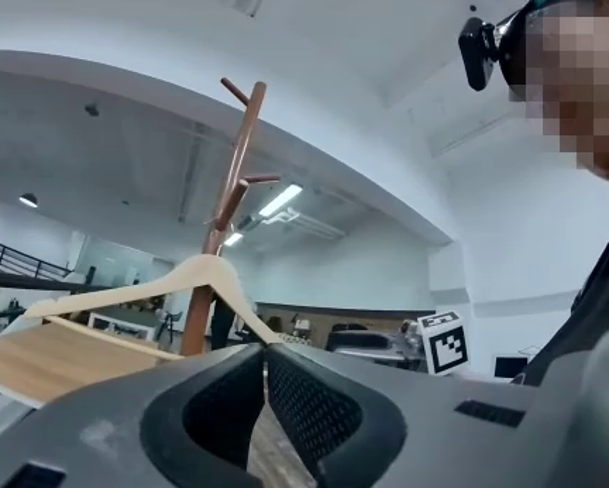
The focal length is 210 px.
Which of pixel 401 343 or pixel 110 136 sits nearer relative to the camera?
pixel 401 343

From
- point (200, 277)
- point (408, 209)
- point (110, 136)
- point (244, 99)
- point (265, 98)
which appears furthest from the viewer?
point (110, 136)

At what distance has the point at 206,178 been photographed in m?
3.48

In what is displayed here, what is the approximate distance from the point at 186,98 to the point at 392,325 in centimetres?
329.7

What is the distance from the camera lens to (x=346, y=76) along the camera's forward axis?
1708 millimetres

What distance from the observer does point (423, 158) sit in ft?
7.31

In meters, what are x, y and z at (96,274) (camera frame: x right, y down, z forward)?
(-5.134, 0.810, 3.752)

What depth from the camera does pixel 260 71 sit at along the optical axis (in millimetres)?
1165

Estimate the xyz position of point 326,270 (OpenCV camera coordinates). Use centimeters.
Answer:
(42.5, 50.1, 413.7)

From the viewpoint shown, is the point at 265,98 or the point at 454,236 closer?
the point at 265,98

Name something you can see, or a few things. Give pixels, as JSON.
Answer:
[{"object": "pole", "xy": [227, 191]}, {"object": "hanger", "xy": [174, 281]}]

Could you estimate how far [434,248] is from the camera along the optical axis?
2.46 meters

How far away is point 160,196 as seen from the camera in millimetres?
3896

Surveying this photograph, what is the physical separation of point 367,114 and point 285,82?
32.98 inches

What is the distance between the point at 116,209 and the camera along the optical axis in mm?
3949

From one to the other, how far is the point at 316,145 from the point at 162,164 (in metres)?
3.06

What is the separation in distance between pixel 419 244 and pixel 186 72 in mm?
3116

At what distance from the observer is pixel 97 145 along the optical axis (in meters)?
2.15
